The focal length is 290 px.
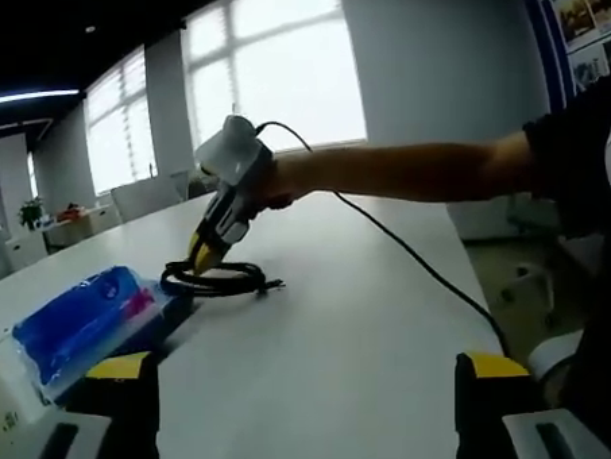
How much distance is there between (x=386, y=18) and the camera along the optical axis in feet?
5.946

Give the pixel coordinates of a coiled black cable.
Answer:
(217,278)

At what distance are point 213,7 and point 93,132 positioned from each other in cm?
276.4

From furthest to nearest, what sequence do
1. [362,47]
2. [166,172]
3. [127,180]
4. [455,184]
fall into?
1. [127,180]
2. [166,172]
3. [362,47]
4. [455,184]

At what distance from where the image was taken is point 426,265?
31.7 centimetres

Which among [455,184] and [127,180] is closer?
[455,184]

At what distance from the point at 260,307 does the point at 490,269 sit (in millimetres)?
1962

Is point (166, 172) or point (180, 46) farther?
point (166, 172)

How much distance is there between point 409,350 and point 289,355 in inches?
3.61

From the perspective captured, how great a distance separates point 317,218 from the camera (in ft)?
2.055

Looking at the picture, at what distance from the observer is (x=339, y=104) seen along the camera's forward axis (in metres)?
2.214

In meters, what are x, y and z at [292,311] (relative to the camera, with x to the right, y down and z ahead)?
(-0.014, 0.080, 0.273)

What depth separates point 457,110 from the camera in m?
1.872

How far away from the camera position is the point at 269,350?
218 millimetres

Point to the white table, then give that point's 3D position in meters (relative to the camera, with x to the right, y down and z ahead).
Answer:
(332, 382), at (0.017, 0.103, 0.173)

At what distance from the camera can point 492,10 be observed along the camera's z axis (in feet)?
4.715

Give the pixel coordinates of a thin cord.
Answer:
(417,259)

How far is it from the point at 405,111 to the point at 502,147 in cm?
198.8

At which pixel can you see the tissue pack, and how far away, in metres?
(89, 321), 0.180 metres

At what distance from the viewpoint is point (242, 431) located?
5.48 inches

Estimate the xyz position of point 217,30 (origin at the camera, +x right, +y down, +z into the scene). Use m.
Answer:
(-0.924, -2.037, 2.324)
